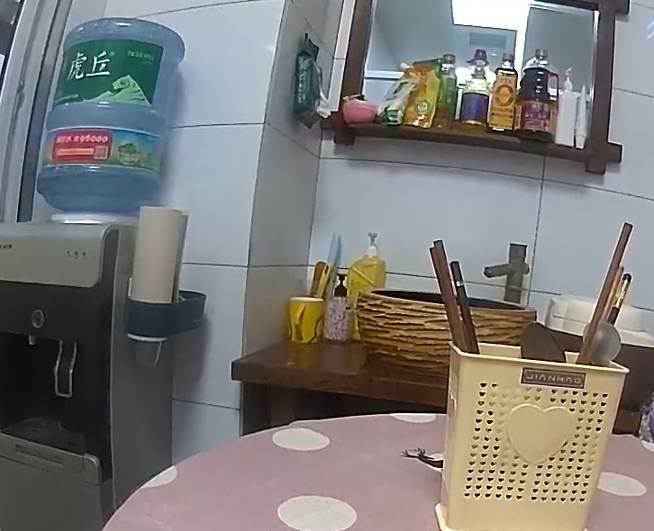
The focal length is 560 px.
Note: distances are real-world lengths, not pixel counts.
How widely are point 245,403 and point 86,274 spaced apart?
437mm

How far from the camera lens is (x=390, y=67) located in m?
1.460

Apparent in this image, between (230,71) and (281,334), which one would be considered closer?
(230,71)

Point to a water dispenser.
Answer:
(67,354)

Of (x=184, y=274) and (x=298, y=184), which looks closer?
(x=184, y=274)

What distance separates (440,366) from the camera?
100.7 centimetres

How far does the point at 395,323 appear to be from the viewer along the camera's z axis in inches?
40.66

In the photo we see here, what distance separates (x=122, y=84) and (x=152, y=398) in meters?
0.621

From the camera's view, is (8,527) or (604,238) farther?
(604,238)

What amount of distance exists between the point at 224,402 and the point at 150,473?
223mm

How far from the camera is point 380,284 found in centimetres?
140.3

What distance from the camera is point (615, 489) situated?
498 mm

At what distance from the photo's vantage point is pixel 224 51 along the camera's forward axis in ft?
3.720

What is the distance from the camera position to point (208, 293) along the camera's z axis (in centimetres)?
113.9

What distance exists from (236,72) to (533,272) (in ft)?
2.848

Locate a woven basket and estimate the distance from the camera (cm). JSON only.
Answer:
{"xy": [418, 327], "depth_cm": 100.5}

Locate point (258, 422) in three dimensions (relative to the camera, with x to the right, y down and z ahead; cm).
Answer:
(-14.9, 32.7, 113.9)

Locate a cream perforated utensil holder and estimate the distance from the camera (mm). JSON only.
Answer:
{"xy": [531, 439], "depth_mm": 390}

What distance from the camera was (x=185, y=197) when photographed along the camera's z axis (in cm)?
115.1

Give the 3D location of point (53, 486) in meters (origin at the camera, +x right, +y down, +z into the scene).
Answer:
(-0.545, 0.384, 0.914)
